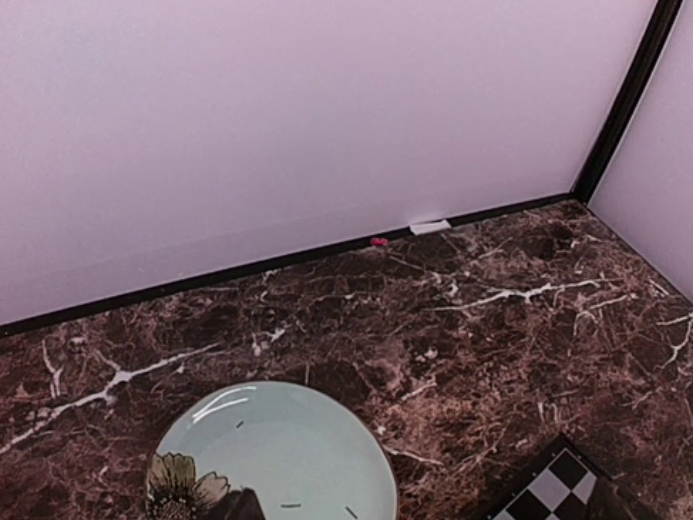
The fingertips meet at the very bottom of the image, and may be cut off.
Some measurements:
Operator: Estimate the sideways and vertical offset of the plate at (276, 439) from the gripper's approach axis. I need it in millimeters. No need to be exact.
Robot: 119mm left, then 205mm down
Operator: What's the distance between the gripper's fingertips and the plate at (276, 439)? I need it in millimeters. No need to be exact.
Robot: 324mm
